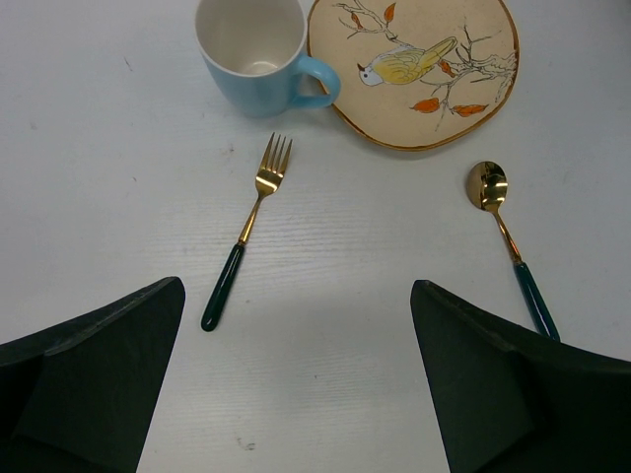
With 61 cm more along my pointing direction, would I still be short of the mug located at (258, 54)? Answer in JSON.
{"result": false}
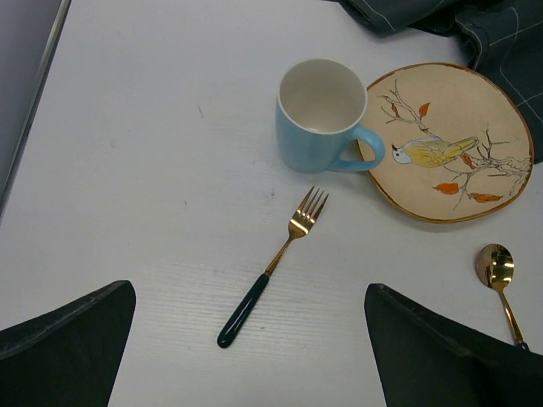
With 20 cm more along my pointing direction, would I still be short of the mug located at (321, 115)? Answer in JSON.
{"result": true}
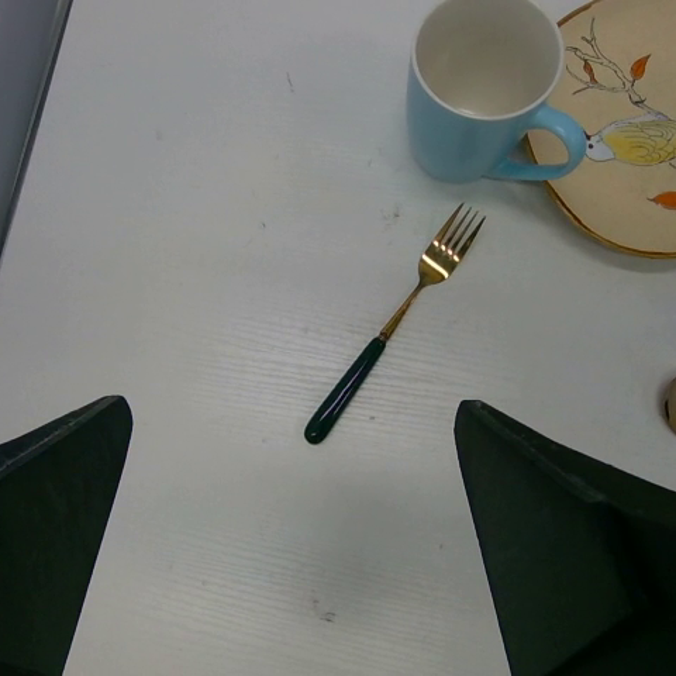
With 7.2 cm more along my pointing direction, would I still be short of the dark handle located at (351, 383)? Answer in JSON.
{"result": true}
